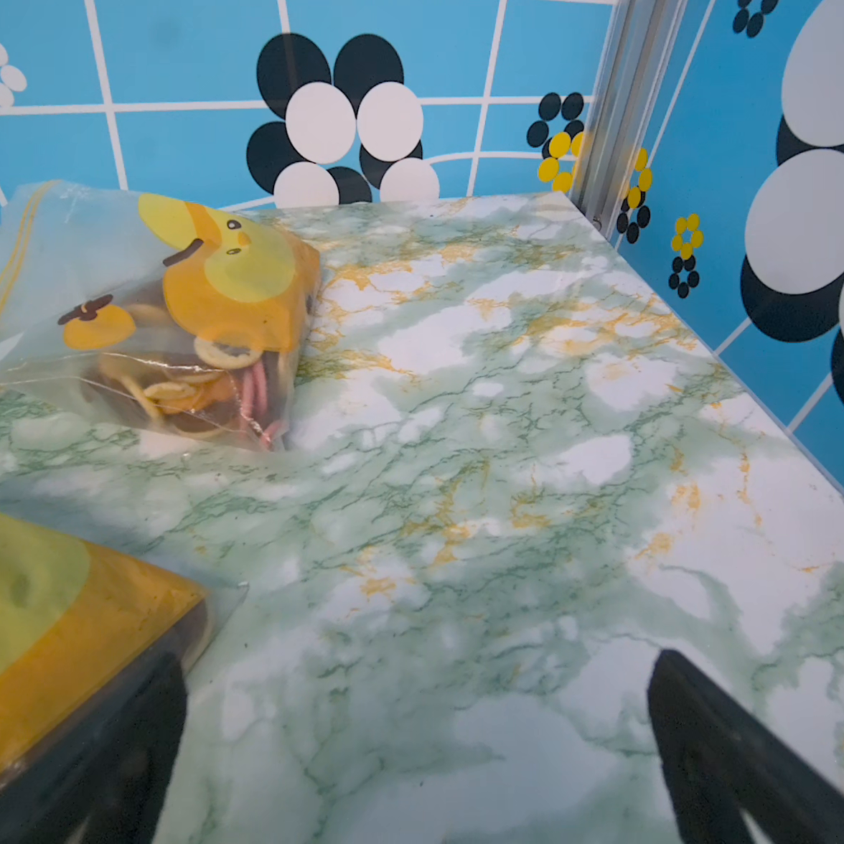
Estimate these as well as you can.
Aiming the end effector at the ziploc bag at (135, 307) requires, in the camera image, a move up.
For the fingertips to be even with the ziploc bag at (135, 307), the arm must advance 15.7 cm.
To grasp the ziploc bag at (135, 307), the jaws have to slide left.
